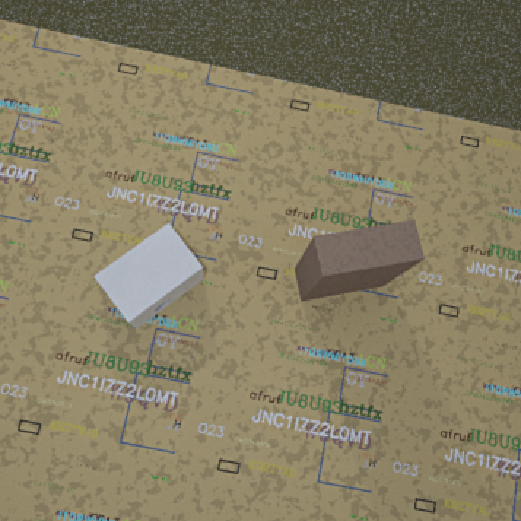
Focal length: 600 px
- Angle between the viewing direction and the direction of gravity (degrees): 13
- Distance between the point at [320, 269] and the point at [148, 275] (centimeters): 14.3
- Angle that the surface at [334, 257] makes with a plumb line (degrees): 90
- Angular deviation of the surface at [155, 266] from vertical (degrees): 90
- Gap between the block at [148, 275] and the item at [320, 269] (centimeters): 8.1
